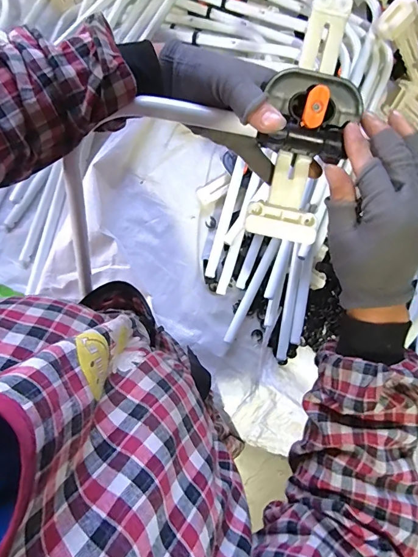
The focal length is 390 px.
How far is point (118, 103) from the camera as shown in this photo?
0.299 meters

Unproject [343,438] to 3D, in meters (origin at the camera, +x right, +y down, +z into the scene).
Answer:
(0.107, 0.127, 0.313)

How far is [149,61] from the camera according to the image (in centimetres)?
31.0

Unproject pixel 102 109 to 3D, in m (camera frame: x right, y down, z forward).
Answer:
(-0.080, -0.128, 0.296)

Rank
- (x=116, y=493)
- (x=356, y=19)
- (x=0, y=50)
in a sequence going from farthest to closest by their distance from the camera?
(x=356, y=19) → (x=0, y=50) → (x=116, y=493)

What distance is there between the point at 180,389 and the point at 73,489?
95 millimetres

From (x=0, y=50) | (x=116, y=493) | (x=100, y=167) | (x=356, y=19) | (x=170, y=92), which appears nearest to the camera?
(x=116, y=493)

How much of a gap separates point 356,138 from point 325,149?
1.04 inches

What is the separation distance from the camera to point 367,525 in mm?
299

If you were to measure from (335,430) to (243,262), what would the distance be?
14.61 inches

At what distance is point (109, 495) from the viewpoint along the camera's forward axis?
0.190 meters

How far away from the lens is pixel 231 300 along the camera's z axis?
669 millimetres

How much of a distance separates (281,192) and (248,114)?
7.5 cm

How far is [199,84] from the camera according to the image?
0.302 m

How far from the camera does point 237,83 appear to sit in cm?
29.0

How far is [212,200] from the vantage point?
0.684 metres

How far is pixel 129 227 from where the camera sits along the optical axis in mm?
678

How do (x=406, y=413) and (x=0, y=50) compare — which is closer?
(x=0, y=50)

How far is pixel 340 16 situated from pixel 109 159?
1.432 ft

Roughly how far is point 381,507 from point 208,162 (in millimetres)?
574

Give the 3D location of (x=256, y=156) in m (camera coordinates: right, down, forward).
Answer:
(0.044, -0.112, 0.356)

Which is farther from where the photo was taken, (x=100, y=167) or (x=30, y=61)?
(x=100, y=167)
